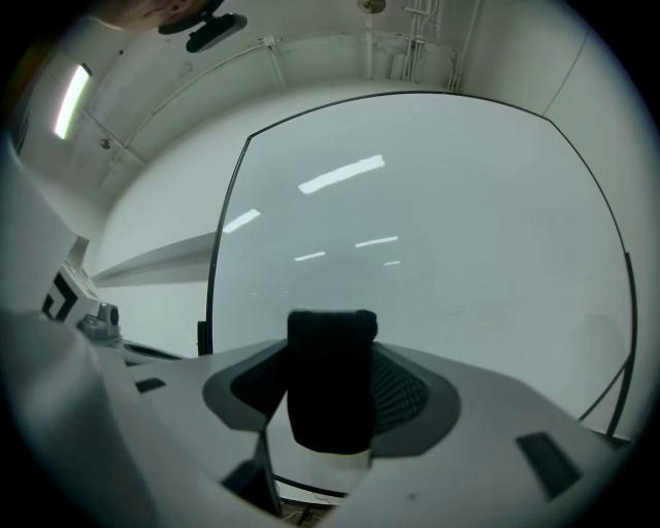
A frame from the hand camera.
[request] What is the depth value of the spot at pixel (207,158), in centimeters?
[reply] I'd estimate 73.2 cm.
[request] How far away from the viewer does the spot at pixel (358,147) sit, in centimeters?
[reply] Roughly 26.1 cm.
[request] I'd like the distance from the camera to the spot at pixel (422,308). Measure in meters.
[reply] Its depth is about 0.169 m.
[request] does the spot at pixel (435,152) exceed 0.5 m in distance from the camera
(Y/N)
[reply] N.
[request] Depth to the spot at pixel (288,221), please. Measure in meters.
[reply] Looks like 0.256 m.
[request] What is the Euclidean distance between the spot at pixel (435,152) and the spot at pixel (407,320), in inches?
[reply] I get 11.4 in.
